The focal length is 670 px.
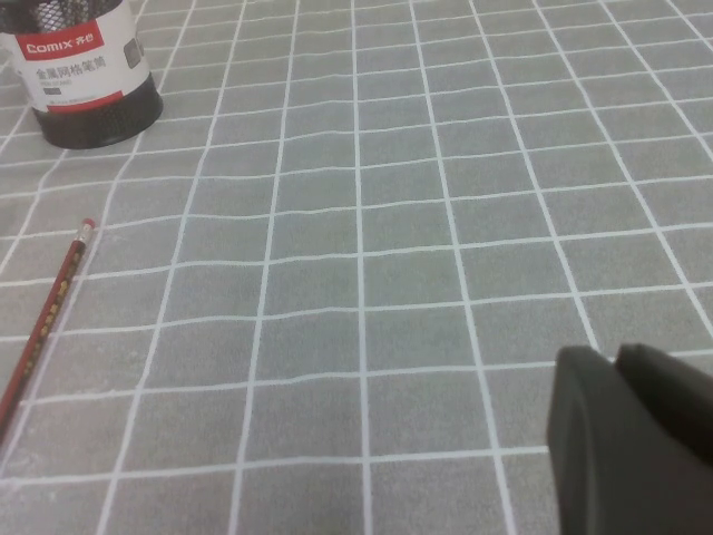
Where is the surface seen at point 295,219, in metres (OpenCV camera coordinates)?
(-0.029, -0.031, 0.372)

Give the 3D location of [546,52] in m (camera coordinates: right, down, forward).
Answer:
(0.142, -0.160, 0.486)

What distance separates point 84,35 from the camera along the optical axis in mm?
410

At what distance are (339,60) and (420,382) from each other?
31.6 centimetres

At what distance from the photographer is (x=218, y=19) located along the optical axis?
59.9 centimetres

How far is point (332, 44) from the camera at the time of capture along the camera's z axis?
21.18 inches

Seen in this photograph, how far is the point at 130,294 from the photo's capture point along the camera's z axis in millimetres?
339

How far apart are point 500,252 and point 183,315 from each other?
6.22 inches

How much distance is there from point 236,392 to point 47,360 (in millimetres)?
95

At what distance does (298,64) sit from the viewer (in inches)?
20.42

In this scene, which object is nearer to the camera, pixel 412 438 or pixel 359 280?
pixel 412 438

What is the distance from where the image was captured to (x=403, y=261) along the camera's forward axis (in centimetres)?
33.6

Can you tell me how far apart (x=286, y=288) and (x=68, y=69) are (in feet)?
0.703

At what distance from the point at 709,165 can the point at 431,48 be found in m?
0.226

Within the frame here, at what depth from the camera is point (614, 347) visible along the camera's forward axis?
282mm

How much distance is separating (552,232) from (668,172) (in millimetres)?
83

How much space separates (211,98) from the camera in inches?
19.32

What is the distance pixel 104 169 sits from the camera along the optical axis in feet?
1.419

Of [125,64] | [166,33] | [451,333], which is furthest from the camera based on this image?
[166,33]

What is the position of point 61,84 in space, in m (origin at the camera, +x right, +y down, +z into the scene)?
(-0.179, -0.120, 0.425)

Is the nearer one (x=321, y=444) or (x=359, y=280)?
(x=321, y=444)

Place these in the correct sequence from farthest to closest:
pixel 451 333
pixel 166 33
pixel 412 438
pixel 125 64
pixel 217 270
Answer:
1. pixel 166 33
2. pixel 125 64
3. pixel 217 270
4. pixel 451 333
5. pixel 412 438

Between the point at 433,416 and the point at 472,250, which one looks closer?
the point at 433,416
